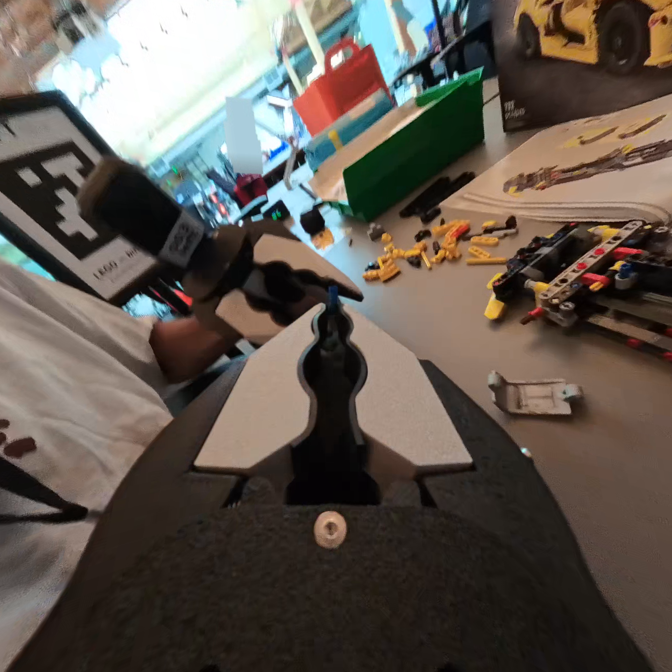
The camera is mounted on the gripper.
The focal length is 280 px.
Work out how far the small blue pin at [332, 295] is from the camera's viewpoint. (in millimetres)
141 millimetres, roughly.

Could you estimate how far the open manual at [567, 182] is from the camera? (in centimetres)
Around 30.3 centimetres.

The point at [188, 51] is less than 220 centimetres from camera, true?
no

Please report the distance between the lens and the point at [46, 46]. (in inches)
Somewhere near 134.6 inches.

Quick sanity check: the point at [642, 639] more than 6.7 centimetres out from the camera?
yes

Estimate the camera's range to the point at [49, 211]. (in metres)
Depth: 0.445 metres.

